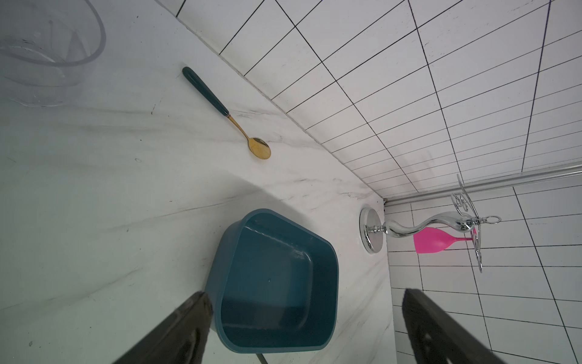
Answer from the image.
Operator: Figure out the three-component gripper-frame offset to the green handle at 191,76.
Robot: Left 17 cm, then up 8 cm, then forward 30 cm.
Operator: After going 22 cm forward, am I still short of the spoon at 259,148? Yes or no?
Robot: Yes.
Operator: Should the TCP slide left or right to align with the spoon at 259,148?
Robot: Left.
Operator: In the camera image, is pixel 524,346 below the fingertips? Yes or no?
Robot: Yes.
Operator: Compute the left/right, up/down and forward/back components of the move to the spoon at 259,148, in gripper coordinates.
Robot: Left 8 cm, then down 4 cm, then forward 33 cm.
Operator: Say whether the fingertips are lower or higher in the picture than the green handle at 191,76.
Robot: Lower.
